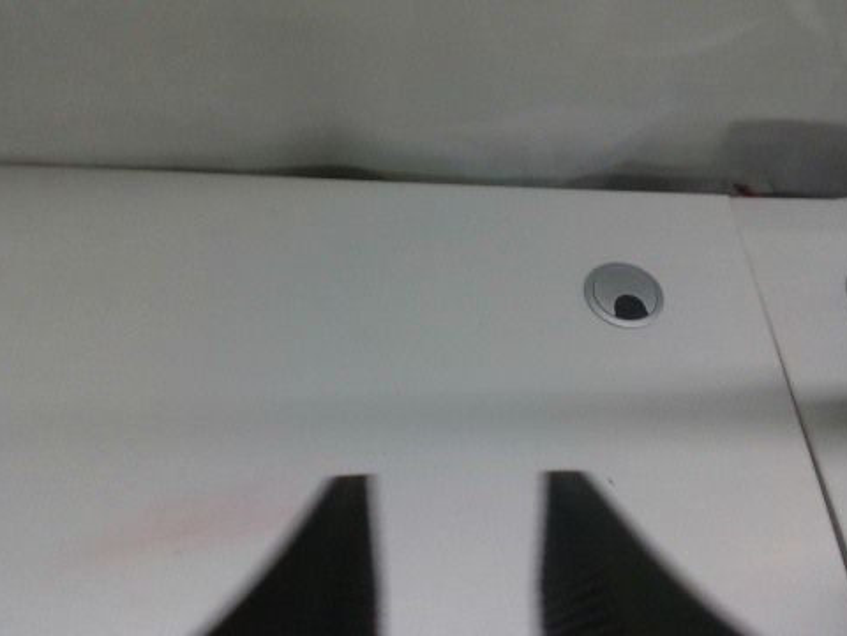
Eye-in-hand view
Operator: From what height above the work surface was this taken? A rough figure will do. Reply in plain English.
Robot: The camera is 44 cm above the work surface.
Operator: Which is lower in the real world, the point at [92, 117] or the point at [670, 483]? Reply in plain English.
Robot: The one that's lower is the point at [670, 483].
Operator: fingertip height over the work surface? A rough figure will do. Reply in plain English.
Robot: The fingertips are 33 cm off the work surface.
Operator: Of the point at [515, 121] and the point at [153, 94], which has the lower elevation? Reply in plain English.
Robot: The one that's lower is the point at [515, 121].
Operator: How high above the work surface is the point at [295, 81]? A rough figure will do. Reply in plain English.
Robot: The point at [295, 81] is 8 cm above the work surface.
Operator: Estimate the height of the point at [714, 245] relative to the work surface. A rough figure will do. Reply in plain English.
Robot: Measured up from the work surface, the point at [714, 245] is at 0 cm.
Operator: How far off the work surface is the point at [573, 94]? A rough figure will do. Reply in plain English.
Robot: Measured up from the work surface, the point at [573, 94] is at 6 cm.
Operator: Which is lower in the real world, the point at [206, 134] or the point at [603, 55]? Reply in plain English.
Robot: The one that's lower is the point at [206, 134].
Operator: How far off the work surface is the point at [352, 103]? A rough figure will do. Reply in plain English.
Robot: The point at [352, 103] is 6 cm above the work surface.
